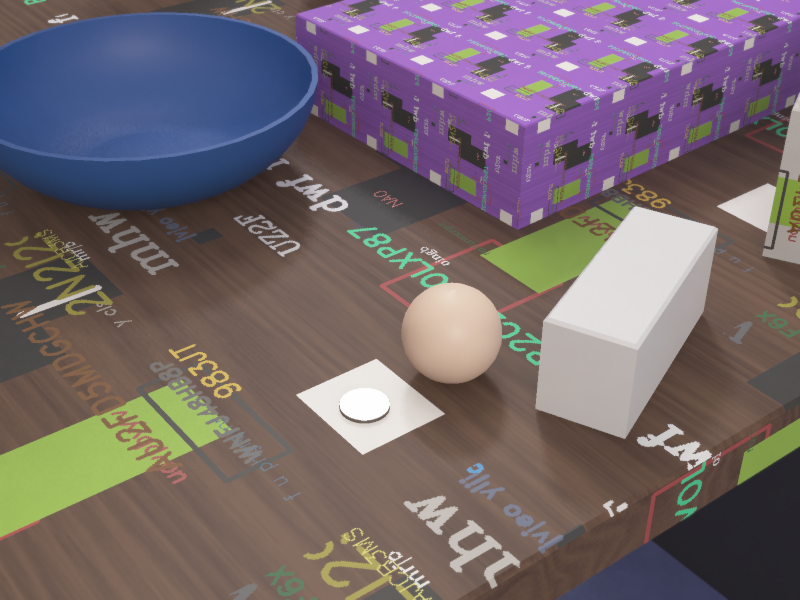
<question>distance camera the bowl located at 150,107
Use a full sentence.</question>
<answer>The bowl located at 150,107 is at a depth of 69 cm.</answer>
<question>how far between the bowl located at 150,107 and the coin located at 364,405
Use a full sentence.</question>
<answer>Taking depth into account, the bowl located at 150,107 and the coin located at 364,405 are 28 cm apart.</answer>
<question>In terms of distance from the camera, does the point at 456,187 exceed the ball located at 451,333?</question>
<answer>Yes.</answer>
